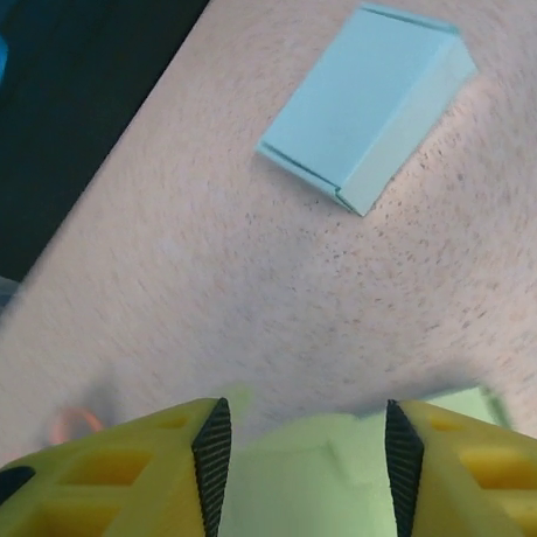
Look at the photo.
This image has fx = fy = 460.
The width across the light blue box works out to 15.5 cm.
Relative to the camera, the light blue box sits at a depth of 34.6 cm.
